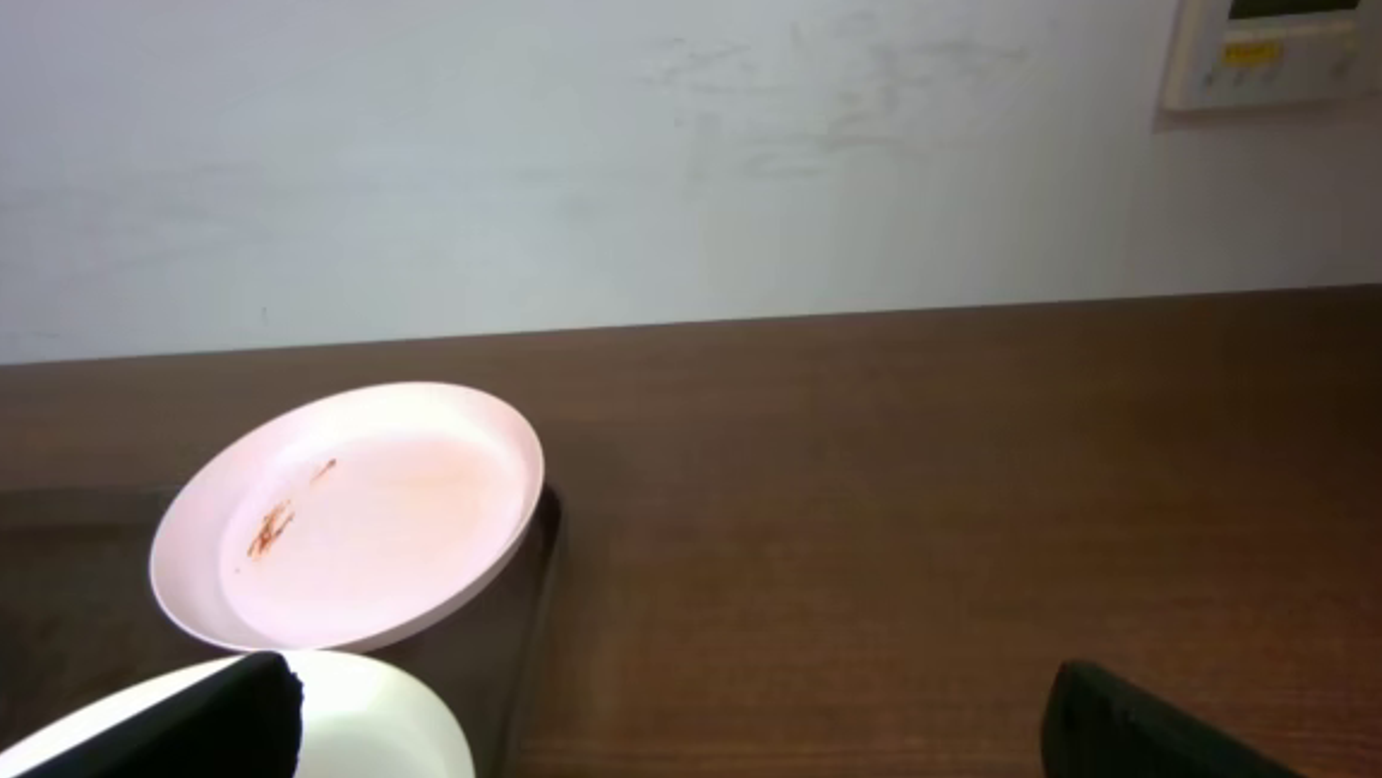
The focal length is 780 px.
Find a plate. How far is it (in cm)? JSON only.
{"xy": [346, 524], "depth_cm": 39.9}
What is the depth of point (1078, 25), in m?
0.521
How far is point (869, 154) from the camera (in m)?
0.565
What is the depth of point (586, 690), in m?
0.310
